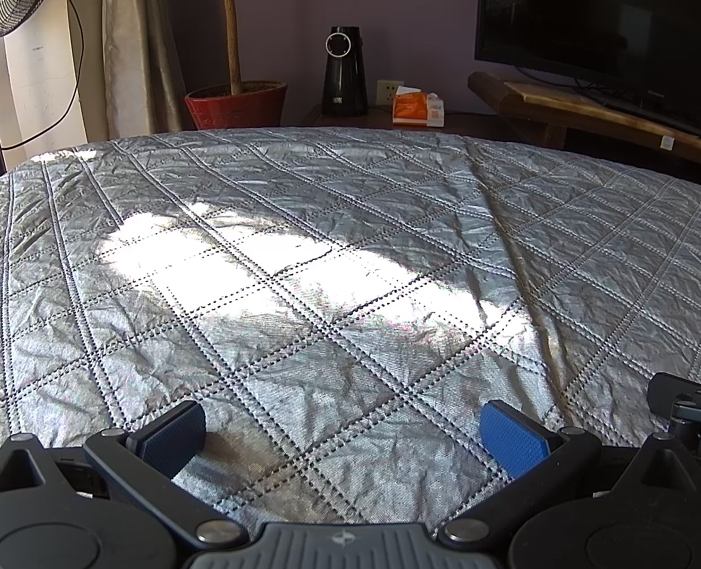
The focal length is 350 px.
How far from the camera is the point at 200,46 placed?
107.8cm

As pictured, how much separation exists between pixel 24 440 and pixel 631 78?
4.113 ft

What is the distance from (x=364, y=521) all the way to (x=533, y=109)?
903 mm

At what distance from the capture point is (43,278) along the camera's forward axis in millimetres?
209

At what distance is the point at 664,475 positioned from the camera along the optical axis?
0.06 metres

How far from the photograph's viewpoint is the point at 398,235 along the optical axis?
0.25 metres

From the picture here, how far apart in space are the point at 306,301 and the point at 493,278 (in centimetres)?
10.3

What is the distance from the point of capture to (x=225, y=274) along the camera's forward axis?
0.21 m

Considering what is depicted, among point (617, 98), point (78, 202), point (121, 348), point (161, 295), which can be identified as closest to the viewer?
point (121, 348)

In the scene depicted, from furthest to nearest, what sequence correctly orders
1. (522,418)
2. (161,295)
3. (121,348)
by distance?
(161,295) → (121,348) → (522,418)

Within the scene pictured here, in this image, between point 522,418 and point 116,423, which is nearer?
point 522,418

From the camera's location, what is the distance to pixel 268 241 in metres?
0.24

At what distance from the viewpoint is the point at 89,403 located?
0.449ft

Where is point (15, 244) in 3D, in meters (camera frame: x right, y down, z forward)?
(-0.276, -0.037, 0.245)

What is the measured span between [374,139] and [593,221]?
23.4 cm

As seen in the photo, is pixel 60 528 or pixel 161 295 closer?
pixel 60 528

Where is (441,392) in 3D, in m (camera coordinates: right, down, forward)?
(0.036, 0.042, 0.150)

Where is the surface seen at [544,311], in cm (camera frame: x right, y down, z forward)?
(10.0, 1.3, 19.0)

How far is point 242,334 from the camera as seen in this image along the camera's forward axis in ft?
0.57

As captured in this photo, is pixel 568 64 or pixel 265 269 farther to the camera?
pixel 568 64

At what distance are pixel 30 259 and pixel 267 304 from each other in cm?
20.3

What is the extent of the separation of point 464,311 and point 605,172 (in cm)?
33.2

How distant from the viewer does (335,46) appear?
36.28 inches
